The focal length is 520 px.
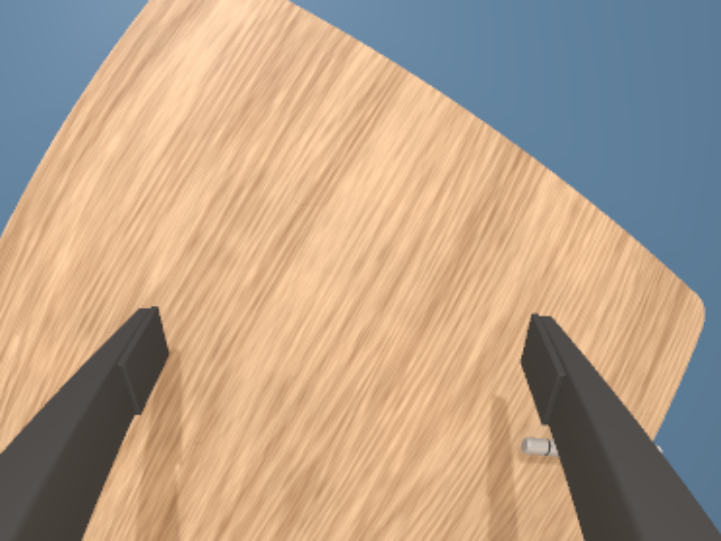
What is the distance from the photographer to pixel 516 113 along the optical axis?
0.182 metres

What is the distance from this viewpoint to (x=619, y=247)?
0.622ft

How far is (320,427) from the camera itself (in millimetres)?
165

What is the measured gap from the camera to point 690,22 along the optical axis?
0.205 metres

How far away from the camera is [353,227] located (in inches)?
6.58

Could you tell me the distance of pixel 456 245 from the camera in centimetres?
17.5

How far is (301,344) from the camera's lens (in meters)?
0.164

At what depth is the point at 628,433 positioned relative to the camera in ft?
0.303

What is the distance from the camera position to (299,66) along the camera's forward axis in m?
0.163
